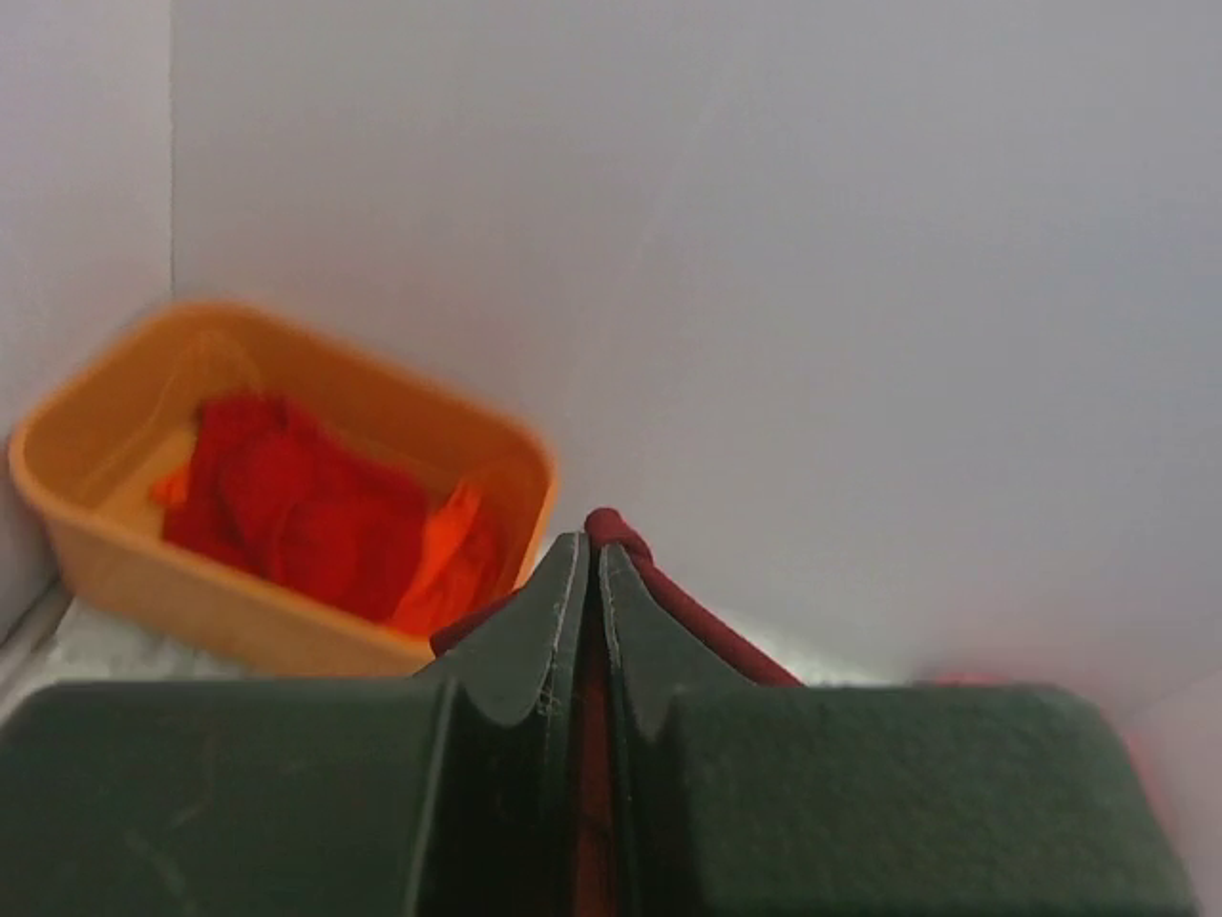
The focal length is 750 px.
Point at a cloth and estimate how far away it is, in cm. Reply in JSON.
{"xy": [273, 501], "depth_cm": 64.1}
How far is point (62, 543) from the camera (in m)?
0.538
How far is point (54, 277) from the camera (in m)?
0.513
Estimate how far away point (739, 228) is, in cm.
59.5
